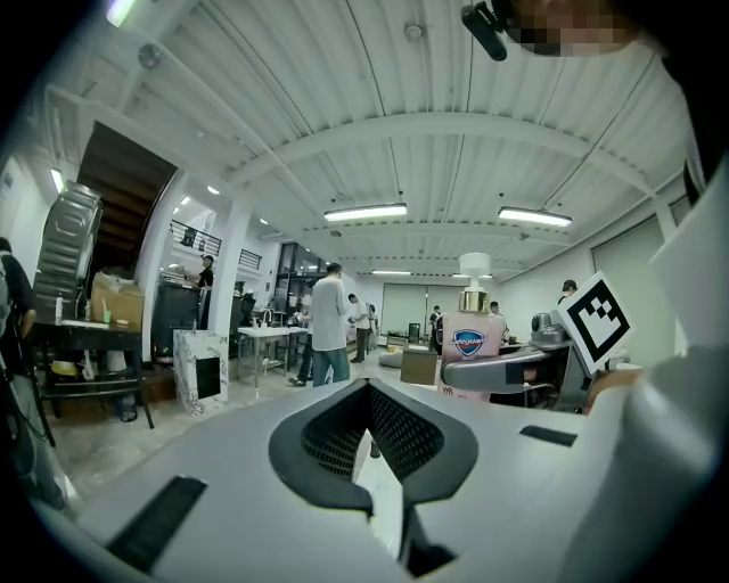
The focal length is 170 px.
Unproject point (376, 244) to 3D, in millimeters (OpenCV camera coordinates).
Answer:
(288, -1140, 3934)

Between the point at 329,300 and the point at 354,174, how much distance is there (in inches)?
63.17

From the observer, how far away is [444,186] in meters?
1.943

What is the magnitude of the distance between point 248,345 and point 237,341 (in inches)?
7.73

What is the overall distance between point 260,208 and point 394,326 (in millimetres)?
4480

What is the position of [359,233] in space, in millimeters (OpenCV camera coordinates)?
(-90, -1111, 3140)

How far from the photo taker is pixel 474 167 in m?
1.526

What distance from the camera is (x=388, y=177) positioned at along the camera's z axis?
1.934 meters

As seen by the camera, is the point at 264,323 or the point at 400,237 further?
the point at 400,237

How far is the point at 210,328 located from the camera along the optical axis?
177.1 centimetres

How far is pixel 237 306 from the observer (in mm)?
2366

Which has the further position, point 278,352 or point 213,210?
point 213,210

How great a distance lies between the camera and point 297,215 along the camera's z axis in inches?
114.15

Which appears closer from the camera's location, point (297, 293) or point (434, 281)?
point (434, 281)

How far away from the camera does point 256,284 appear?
668.4 centimetres

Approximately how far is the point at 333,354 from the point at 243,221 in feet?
7.207

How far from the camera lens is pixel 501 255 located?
365.5 centimetres
